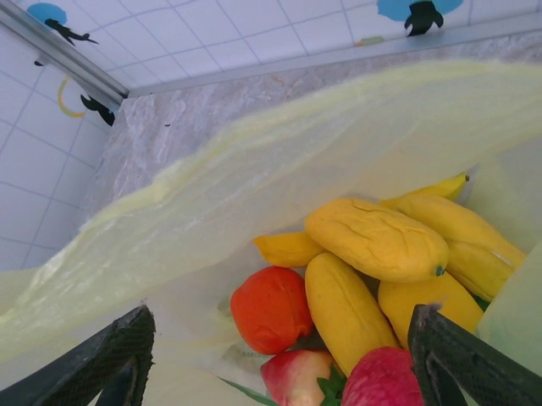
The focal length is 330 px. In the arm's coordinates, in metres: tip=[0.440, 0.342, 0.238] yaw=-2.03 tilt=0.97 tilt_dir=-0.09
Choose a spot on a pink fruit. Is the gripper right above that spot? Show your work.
Pink fruit: at (290, 375)
Spot straight below the gripper: (394, 341)
Error right in the image ≈ -0.079 m
Error up in the image ≈ -0.023 m
Image right, in the arm's axes = (cos(yaw), sin(yaw)) = (cos(-2.03), sin(-2.03)) = (-0.443, -0.896)
Image up, in the arm's axes = (-sin(yaw), cos(yaw)) = (0.896, -0.443)
Move = error right × image right + error up × image up = -0.079 × (-0.443, -0.896) + (-0.023) × (0.896, -0.443) = (0.014, 0.081) m
Goal = tip + move = (0.440, 0.342) + (0.014, 0.081) = (0.454, 0.423) m
Length of the move = √(0.014² + 0.081²) = 0.082 m
Lined up (within 0.02 m)? 0.082 ≥ 0.02, so no
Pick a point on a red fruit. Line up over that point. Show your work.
Red fruit: at (268, 304)
Spot straight below the gripper: (394, 341)
Error right in the image ≈ -0.098 m
Error up in the image ≈ 0.031 m
Image right, in the arm's axes = (cos(yaw), sin(yaw)) = (cos(-2.03), sin(-2.03)) = (-0.443, -0.896)
Image up, in the arm's axes = (-sin(yaw), cos(yaw)) = (0.896, -0.443)
Move = error right × image right + error up × image up = -0.098 × (-0.443, -0.896) + 0.031 × (0.896, -0.443) = (0.071, 0.074) m
Goal = tip + move = (0.440, 0.342) + (0.071, 0.074) = (0.511, 0.416) m
Length of the move = √(0.071² + 0.074²) = 0.103 m
Lined up to begin with (within 0.02 m)? 0.103 ≥ 0.02, so no
